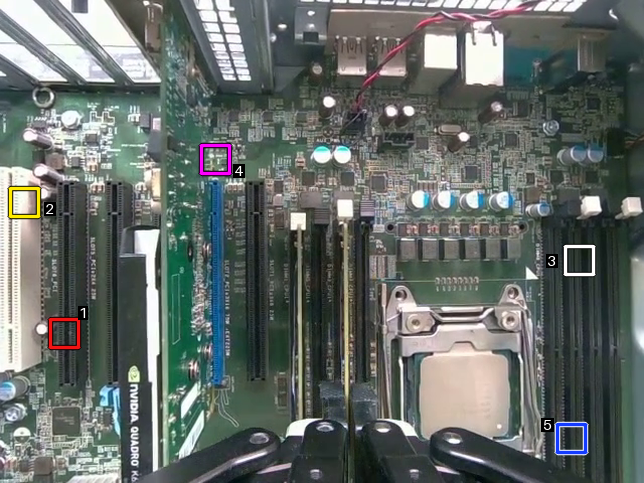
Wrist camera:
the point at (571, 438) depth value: 19.3cm
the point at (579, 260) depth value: 19.6cm
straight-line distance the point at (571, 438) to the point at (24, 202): 27.4cm
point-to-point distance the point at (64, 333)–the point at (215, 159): 10.1cm
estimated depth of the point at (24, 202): 16.7cm
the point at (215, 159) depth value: 18.6cm
